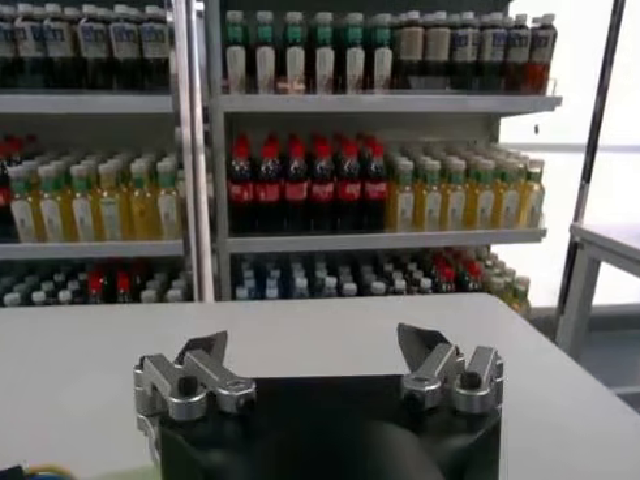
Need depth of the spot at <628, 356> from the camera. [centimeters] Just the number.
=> 193.8
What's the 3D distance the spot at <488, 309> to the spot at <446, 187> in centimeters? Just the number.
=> 62.7
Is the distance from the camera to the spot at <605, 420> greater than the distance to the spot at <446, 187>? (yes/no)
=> no
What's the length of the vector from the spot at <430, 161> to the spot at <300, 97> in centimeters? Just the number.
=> 38.6
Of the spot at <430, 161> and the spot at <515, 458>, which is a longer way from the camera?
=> spot at <430, 161>
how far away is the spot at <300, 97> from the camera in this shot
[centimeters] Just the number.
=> 106.3
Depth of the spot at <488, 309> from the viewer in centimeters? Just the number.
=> 60.3
